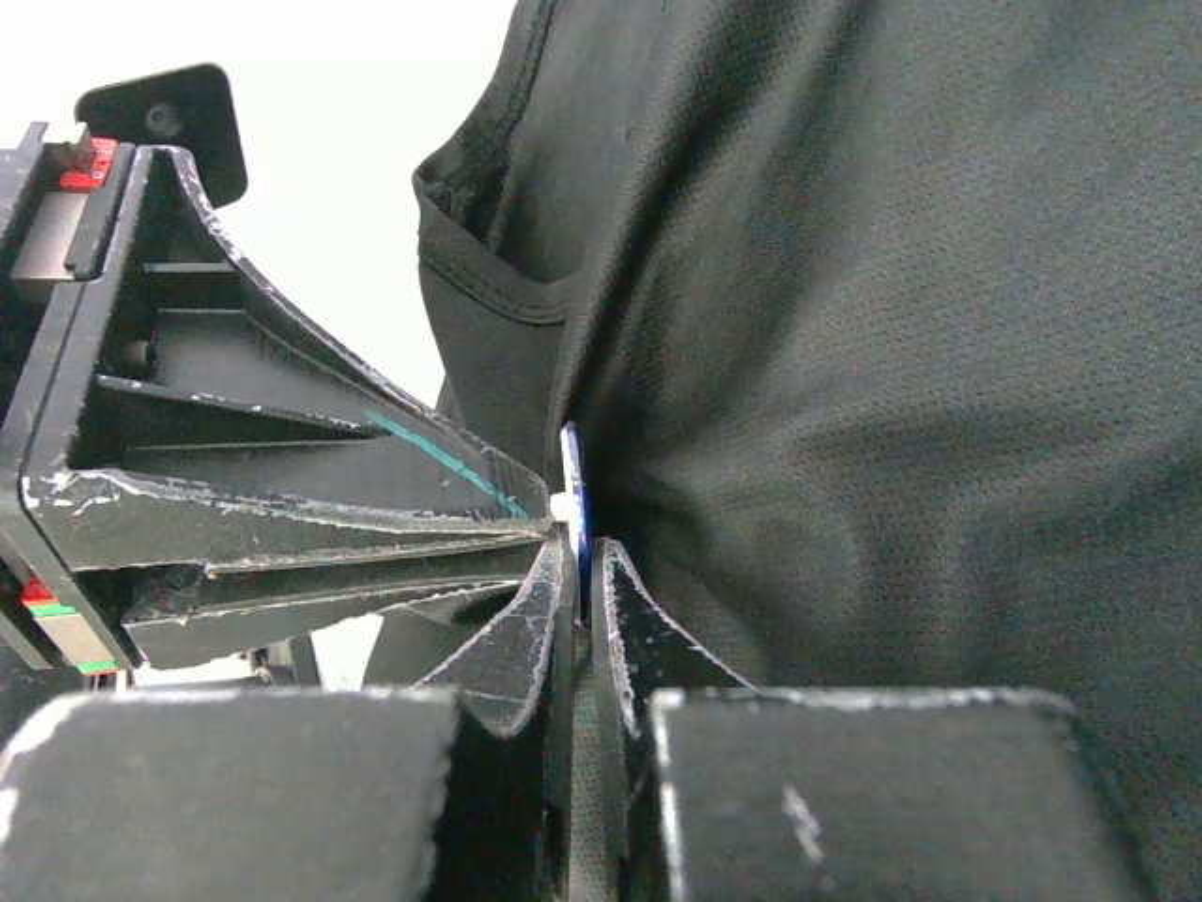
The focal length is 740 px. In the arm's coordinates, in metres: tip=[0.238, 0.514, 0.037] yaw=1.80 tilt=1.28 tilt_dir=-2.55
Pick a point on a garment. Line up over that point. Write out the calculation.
Garment: pixel (846, 267)
Going straight down, the gripper lands at: (587, 555)
Offset right in the image: about 0.051 m
Offset up in the image: about 0.050 m
Image right, in the arm's axes = (cos(yaw), sin(yaw)) = (cos(1.80), sin(1.80)) = (-0.227, 0.974)
Image up, in the arm's axes = (-sin(yaw), cos(yaw)) = (-0.974, -0.227)
Move = offset right * image right + offset up * image up = 0.051 * (-0.227, 0.974) + 0.050 * (-0.974, -0.227) = (-0.060, 0.038) m
Goal = tip + move = (0.238, 0.514) + (-0.060, 0.038) = (0.178, 0.552) m
Length of the move = sqrt((-0.060)^2 + 0.038^2) = 0.071 m
Lined up before moving (within 0.02 m)? 0.071 >= 0.02, so no
